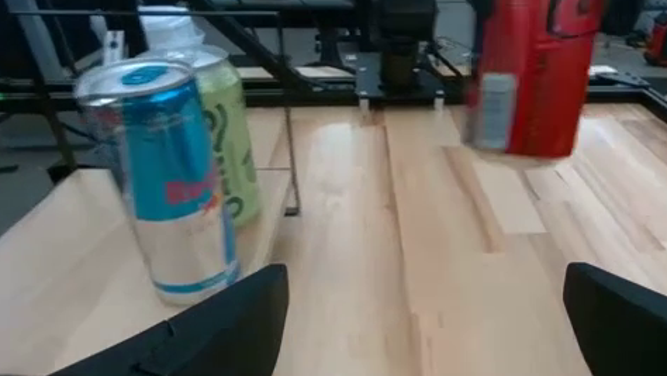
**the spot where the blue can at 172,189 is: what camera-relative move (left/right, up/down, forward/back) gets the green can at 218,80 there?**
left 5 millimetres; down 67 millimetres; back 49 millimetres

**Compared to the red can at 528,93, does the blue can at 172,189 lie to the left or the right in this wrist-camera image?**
left

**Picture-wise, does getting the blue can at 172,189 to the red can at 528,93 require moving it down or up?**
up

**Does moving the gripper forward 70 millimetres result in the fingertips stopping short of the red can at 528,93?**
yes

